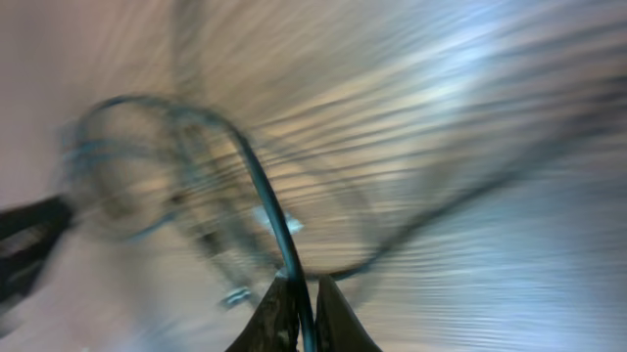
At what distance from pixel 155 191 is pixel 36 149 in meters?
0.312

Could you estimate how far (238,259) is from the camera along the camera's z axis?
0.914ft

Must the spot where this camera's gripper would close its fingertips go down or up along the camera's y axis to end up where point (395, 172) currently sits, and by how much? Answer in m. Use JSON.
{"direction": "up", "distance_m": 0.036}

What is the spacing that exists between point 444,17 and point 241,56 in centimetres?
11.8

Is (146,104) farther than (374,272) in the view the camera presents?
Yes

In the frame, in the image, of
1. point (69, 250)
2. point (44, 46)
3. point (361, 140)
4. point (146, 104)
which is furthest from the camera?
point (69, 250)

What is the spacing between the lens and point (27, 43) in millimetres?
360

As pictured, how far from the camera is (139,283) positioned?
1.434 feet

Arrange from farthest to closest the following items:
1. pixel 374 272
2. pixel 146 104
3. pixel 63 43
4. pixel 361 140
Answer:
pixel 63 43 → pixel 146 104 → pixel 374 272 → pixel 361 140

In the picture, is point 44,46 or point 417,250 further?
point 44,46

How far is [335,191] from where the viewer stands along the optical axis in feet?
0.634

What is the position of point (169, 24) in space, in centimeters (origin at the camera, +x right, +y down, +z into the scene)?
(-9.8, -10.5, 22.1)

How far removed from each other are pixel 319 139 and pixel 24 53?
0.417 m

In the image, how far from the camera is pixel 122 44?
260 millimetres

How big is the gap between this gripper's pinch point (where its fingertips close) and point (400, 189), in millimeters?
93

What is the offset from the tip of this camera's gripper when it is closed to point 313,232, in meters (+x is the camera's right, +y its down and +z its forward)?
(0.002, 0.004, 0.121)

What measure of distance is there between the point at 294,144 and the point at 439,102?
89 millimetres

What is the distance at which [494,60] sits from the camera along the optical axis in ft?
0.413

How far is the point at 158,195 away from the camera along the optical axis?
0.317 m

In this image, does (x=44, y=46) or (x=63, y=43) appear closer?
(x=63, y=43)

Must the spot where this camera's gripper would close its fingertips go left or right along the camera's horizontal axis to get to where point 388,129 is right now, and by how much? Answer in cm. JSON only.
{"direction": "right", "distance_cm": 4.0}

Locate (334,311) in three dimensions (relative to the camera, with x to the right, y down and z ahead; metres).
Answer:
(0.005, 0.030, 0.069)

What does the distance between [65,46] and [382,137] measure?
1.112 ft

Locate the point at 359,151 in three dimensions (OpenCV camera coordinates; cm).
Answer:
(2.7, -1.3, 17.5)

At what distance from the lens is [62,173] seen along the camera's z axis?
17.87 inches

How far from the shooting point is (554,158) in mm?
126
